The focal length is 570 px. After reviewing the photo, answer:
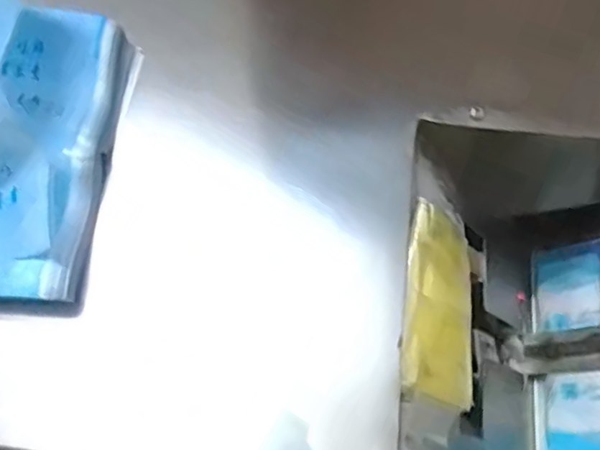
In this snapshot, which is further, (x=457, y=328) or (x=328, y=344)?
(x=328, y=344)

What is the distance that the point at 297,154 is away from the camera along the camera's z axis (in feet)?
1.943

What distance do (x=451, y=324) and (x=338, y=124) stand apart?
0.316 m

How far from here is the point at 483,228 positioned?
47.6 cm

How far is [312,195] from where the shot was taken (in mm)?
622

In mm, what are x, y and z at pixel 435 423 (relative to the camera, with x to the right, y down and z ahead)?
(70, 103, 300)

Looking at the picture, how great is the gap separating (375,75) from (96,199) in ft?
1.103

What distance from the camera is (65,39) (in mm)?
308

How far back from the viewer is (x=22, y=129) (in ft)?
0.872

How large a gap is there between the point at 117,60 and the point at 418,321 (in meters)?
0.212

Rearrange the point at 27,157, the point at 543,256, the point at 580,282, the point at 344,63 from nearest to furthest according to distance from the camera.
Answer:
the point at 27,157, the point at 580,282, the point at 543,256, the point at 344,63

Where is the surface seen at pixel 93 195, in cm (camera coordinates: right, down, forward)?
(-10.5, -1.5, 28.6)

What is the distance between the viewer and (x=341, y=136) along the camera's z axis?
585 millimetres

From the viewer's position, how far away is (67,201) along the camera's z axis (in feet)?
0.899

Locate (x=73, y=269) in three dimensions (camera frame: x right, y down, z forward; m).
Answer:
(-0.107, 0.021, 0.267)

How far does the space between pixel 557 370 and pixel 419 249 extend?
169 mm

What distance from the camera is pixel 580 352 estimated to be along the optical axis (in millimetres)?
383

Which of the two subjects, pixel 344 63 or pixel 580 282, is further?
pixel 344 63

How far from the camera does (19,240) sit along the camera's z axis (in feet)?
0.860

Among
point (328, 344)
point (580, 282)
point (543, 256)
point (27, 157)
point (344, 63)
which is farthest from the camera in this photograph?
point (328, 344)

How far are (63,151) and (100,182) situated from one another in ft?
0.080

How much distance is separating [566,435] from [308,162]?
0.343 m
